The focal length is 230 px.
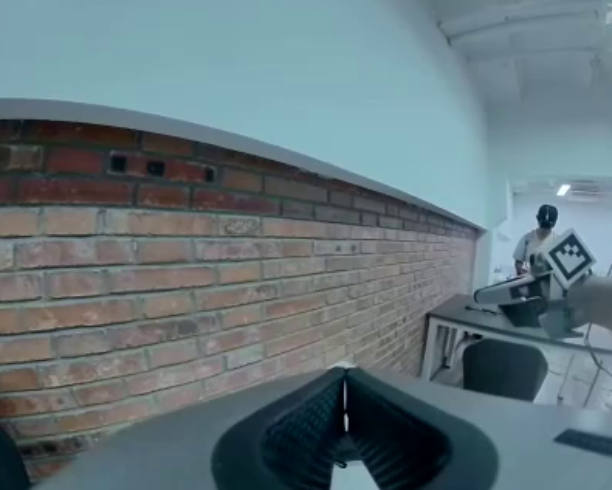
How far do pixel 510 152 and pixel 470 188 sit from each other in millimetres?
1432

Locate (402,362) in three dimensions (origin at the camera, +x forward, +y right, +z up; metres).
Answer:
(1.249, 0.573, -0.717)

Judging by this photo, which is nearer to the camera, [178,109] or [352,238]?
[178,109]

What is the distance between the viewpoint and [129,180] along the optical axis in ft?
1.39

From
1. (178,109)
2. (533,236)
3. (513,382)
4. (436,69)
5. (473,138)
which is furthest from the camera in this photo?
(473,138)

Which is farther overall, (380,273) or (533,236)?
(533,236)

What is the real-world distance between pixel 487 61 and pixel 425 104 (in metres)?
1.81

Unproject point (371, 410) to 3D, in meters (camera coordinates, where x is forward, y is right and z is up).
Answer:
(0.082, 0.026, -0.069)

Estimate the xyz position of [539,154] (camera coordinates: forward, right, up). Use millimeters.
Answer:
(1875, 2701, 1127)

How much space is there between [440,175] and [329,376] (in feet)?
4.29

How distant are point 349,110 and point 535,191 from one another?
4993 millimetres

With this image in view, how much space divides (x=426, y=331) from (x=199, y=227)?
1577 millimetres

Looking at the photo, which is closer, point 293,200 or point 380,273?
point 293,200

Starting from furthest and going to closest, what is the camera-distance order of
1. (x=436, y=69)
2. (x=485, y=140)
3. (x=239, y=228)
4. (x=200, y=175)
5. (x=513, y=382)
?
(x=485, y=140)
(x=436, y=69)
(x=513, y=382)
(x=239, y=228)
(x=200, y=175)

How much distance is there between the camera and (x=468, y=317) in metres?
1.29

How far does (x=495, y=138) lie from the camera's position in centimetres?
225.6

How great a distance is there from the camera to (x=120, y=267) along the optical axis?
0.42 m

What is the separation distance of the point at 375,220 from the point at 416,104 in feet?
1.86

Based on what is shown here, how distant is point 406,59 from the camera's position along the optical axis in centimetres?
83.5

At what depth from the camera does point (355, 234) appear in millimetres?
883

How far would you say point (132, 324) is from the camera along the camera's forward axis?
0.43m

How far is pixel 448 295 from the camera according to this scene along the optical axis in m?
1.77

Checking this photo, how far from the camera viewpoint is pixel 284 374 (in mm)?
689
